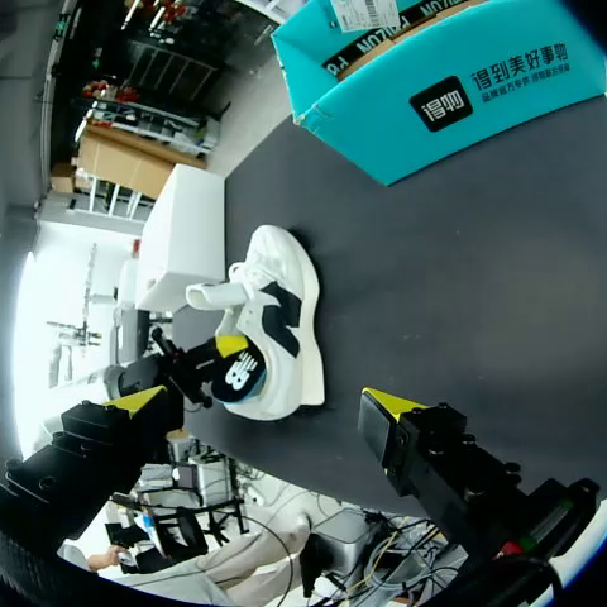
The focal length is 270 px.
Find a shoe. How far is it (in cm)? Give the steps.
Location: (268, 300)
Opposite edges: (242, 261), (295, 407)
Size in the image = √((295 − 242)² + (407 − 261)²) = 155 px
True size ≈ 21.2 cm
Depth = focal length × true size ÷ size in the image = 270 × 21.2 ÷ 155 = 36.9 cm
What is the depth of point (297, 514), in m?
1.241
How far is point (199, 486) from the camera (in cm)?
162.0
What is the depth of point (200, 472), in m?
1.621
